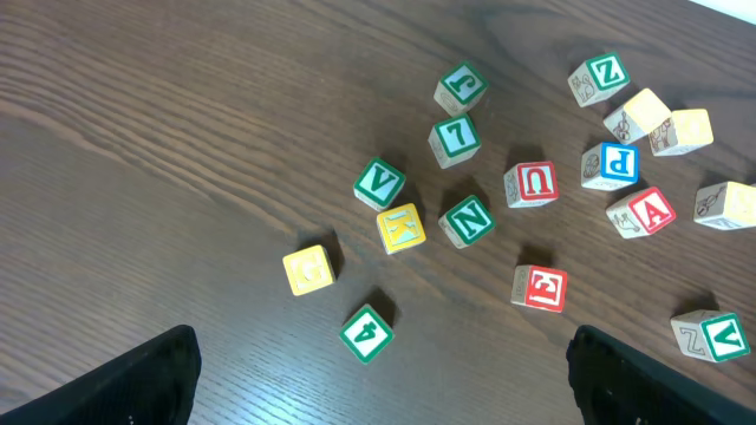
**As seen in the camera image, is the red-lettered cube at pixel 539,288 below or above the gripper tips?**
above

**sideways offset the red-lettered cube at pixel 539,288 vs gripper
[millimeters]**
118 right

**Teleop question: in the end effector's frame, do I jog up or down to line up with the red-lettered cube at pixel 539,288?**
down

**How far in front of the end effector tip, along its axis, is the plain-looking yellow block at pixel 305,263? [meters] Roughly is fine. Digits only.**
0.17

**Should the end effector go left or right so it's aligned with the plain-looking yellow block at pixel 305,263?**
left

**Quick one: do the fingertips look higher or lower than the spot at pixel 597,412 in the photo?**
higher

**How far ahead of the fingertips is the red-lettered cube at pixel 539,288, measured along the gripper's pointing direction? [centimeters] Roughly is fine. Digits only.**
16

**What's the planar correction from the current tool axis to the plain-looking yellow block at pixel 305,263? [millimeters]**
55 left / 85 down

